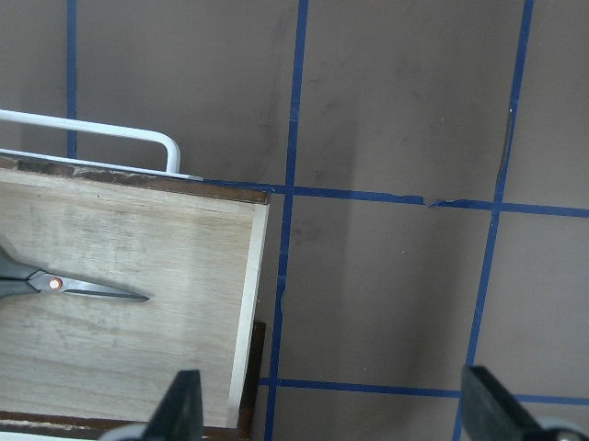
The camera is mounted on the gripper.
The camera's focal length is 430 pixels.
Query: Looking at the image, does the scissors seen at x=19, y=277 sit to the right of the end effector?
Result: No.
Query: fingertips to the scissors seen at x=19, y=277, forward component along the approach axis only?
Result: 201 millimeters.
